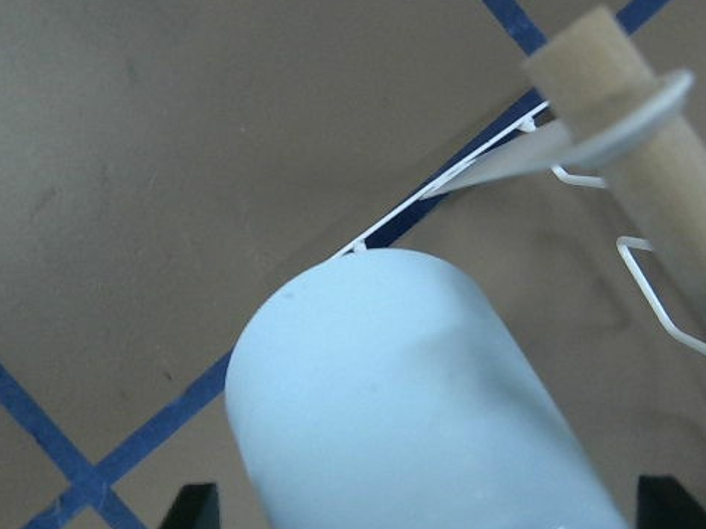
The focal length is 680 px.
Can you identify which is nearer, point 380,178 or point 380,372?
point 380,372

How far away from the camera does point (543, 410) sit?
13.3cm

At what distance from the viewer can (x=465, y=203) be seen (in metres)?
0.258

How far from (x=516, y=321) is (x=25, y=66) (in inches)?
8.16

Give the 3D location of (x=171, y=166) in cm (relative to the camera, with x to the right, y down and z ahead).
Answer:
(-6.8, -3.7, 25.6)

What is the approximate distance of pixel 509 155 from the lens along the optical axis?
0.255 m

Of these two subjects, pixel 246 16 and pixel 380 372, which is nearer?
pixel 380 372

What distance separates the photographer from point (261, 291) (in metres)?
0.259

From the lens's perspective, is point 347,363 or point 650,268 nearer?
point 347,363

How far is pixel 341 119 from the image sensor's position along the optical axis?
10.09 inches

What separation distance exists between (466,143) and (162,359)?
0.463ft

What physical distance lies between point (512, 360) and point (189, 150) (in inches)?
6.29

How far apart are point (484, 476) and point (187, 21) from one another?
20.6 centimetres

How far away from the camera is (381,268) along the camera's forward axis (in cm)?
15.8

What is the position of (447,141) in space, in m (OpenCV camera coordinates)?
(0.036, -0.047, 0.257)

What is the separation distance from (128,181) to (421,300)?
0.493 feet

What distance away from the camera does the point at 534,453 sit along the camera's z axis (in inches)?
4.72

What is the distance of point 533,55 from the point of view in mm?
250

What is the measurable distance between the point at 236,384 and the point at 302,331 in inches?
1.01

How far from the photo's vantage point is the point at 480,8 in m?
0.255

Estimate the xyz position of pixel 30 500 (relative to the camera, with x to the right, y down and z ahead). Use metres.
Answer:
(-0.121, 0.088, 0.261)
